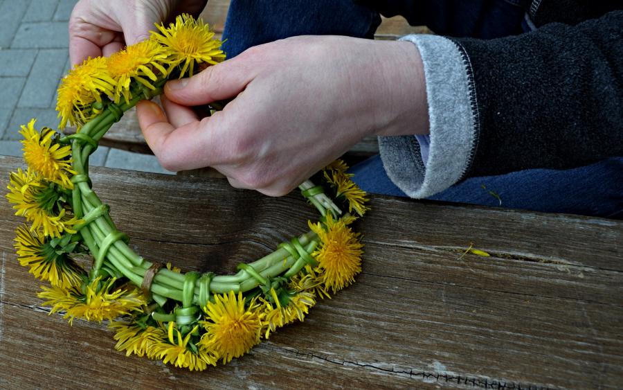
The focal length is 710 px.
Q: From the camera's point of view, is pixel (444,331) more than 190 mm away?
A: Yes.
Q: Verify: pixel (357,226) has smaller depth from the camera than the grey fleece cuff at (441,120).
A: No.
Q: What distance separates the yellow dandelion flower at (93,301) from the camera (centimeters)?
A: Approx. 39.6 cm.
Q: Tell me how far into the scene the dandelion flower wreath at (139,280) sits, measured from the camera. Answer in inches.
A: Approx. 16.0 in.
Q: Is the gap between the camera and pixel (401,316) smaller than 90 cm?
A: Yes.
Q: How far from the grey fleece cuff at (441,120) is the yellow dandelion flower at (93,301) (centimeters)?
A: Approx. 22.1 cm.
